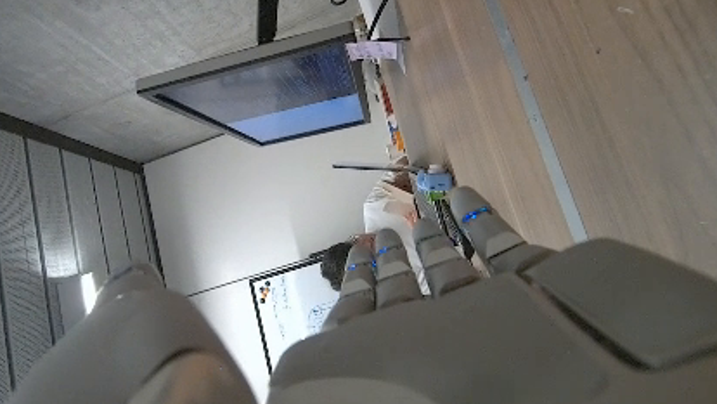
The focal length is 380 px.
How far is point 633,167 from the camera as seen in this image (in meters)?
0.196

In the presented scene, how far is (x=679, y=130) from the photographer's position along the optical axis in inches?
6.46

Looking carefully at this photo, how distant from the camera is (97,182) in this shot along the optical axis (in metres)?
1.969

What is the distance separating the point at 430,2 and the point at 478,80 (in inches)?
4.96

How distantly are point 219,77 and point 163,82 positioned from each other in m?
0.090

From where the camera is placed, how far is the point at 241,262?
2.267 meters

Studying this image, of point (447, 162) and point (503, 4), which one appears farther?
point (447, 162)

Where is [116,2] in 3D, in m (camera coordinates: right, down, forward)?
(-0.827, -0.626, 1.219)

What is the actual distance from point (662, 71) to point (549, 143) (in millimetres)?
102

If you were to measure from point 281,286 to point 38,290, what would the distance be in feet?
3.705

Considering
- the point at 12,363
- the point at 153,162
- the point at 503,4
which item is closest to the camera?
the point at 503,4

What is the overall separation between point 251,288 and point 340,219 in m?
0.635

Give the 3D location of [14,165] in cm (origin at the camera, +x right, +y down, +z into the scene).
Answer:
(-149.6, -14.6, 148.7)

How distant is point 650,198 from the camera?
0.191m

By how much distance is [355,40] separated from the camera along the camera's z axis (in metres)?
0.598

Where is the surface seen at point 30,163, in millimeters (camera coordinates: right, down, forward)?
(-1493, -160, 1564)

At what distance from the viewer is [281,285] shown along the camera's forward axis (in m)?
2.123

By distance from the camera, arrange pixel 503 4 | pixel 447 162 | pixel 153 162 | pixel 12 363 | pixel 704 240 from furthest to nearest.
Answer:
1. pixel 153 162
2. pixel 12 363
3. pixel 447 162
4. pixel 503 4
5. pixel 704 240

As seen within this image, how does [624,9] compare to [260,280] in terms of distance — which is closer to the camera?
[624,9]

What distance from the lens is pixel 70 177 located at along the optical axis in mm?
1781

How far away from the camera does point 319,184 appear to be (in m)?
2.317

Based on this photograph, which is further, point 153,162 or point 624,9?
point 153,162

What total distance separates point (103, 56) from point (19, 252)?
32.06 inches
